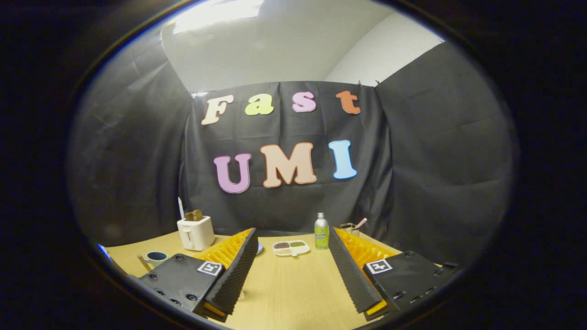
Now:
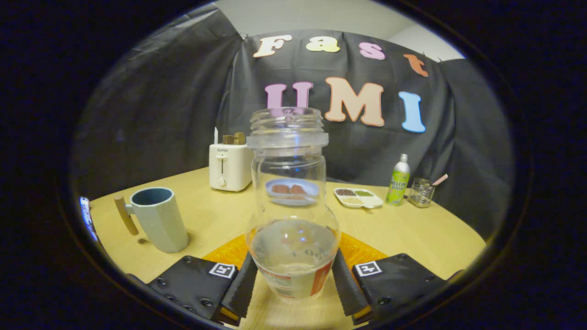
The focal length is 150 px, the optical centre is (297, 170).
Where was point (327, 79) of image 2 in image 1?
[262, 149]
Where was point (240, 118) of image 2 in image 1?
[197, 189]
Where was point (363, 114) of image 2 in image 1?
[296, 176]
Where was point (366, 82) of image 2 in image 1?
[297, 142]
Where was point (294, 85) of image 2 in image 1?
[236, 157]
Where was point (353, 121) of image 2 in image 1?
[288, 184]
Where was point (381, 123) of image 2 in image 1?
[314, 179]
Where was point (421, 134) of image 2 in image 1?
[353, 178]
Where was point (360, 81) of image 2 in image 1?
[292, 143]
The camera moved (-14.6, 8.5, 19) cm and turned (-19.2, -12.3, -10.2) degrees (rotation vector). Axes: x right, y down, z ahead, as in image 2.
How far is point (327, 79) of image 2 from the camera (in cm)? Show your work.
In image 1: (262, 149)
Lens distortion: too large to triangulate
Depth by eye ~ 72.2 cm
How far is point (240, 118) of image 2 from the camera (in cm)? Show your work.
In image 1: (197, 189)
Lens distortion: too large to triangulate
Depth by eye ~ 88.1 cm
